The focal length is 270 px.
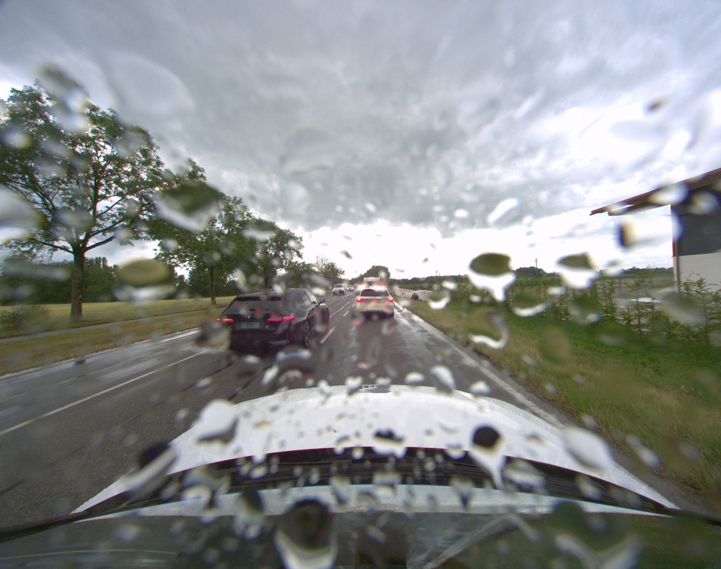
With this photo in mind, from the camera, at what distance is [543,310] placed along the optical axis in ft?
38.2

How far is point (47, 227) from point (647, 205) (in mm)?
38755

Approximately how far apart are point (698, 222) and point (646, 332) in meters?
21.0

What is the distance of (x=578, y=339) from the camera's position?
7.89 meters

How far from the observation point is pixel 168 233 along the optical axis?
622 inches

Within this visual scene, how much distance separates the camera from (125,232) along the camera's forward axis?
672 inches

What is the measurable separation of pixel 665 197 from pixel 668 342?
74.6 feet

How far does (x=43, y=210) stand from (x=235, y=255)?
1155cm

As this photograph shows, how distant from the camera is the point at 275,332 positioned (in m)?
5.06

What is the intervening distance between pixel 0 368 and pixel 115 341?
339cm

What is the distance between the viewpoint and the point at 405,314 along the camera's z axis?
1389 centimetres

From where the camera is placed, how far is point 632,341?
702 centimetres

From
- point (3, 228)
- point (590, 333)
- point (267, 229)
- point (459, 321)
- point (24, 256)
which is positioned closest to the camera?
point (590, 333)

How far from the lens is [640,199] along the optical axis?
18.4 m

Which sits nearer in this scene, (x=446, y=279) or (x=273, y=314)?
(x=273, y=314)

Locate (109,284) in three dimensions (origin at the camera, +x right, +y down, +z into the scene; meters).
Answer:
(-75.21, 0.54, 79.25)

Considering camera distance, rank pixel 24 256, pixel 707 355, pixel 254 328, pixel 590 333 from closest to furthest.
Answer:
pixel 254 328 → pixel 707 355 → pixel 590 333 → pixel 24 256

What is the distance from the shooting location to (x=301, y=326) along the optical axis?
515cm

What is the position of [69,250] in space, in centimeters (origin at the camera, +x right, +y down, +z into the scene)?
(-1731, -186, 1574)

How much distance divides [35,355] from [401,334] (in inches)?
429

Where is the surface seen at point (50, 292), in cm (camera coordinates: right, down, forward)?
(-8942, 269, 7656)

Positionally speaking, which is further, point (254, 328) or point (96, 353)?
point (96, 353)

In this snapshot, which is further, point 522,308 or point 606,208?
point 606,208
